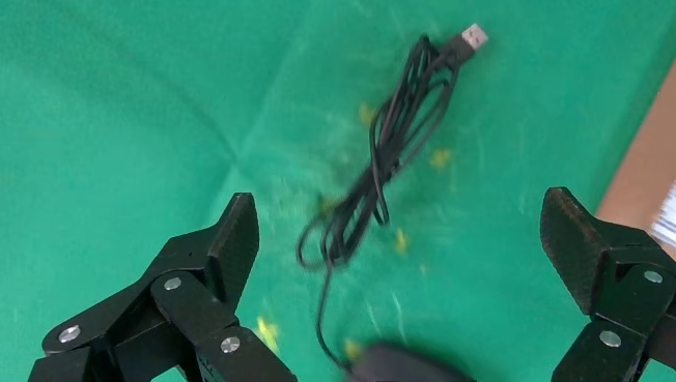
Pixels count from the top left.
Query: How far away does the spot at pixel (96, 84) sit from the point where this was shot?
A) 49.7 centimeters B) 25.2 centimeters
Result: B
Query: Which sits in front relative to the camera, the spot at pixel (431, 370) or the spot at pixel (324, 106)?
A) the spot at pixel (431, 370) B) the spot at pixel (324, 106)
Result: B
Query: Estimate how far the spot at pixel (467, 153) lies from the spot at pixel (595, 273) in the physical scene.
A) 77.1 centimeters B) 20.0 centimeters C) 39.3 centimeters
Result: B
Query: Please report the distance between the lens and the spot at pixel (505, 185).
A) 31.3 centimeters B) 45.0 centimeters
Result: A
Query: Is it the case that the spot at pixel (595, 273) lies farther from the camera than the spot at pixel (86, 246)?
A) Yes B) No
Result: B
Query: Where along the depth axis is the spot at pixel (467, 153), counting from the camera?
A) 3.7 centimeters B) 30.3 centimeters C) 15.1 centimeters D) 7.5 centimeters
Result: B
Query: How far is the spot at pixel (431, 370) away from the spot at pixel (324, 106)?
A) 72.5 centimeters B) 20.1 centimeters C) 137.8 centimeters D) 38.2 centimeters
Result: B
